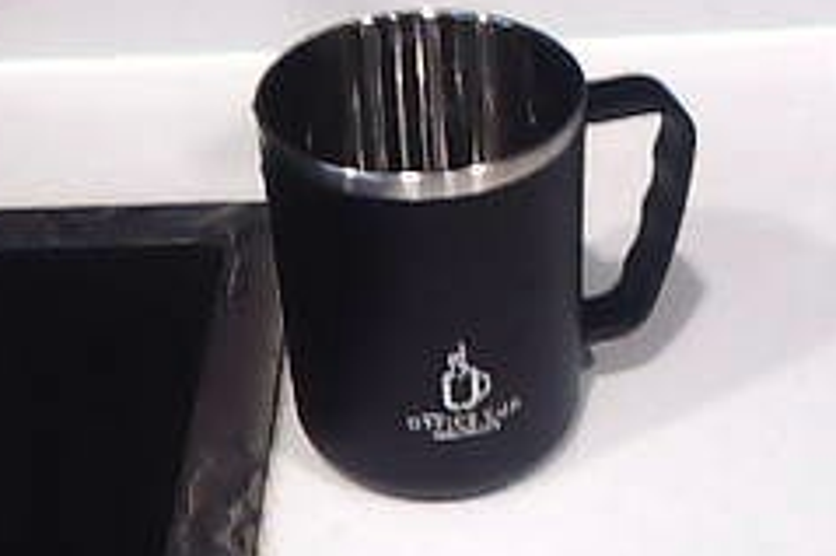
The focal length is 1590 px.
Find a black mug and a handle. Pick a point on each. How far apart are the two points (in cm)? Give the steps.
Black mug: pixel (421, 131), depth ~ 44.7 cm
Handle: pixel (617, 312), depth ~ 45.8 cm
Difference across the image ~ 7.6 cm
Depth difference = 45.8 - 44.7 = 1.1 cm
Total distance = sqrt(difference across the image**2 + depth difference**2) = sqrt(7.6**2 + 1.1**2) = 7.7 cm
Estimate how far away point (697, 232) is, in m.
0.535
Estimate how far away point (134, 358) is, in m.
0.568
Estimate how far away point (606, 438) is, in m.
0.460
